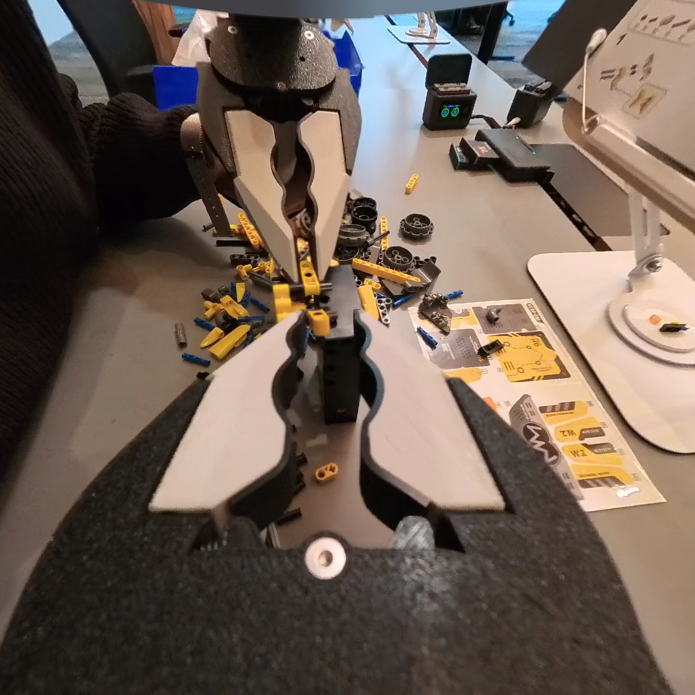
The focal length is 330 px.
Which of these two is further from the camera: the point at column 466, row 278, the point at column 60, row 30?
Answer: The point at column 60, row 30 is deeper.
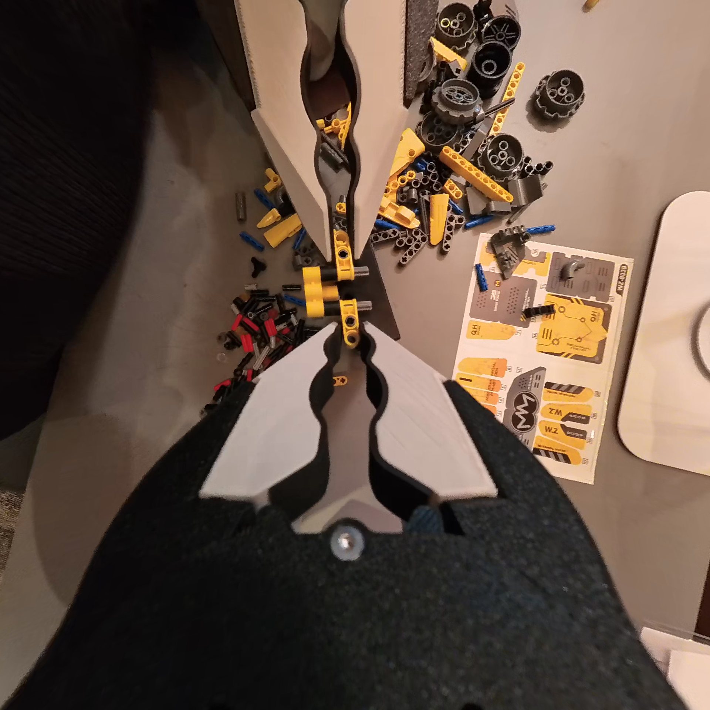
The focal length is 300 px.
Which of these two is further from the camera: the point at column 412, row 71, the point at column 439, row 455?
Answer: The point at column 412, row 71 is deeper.
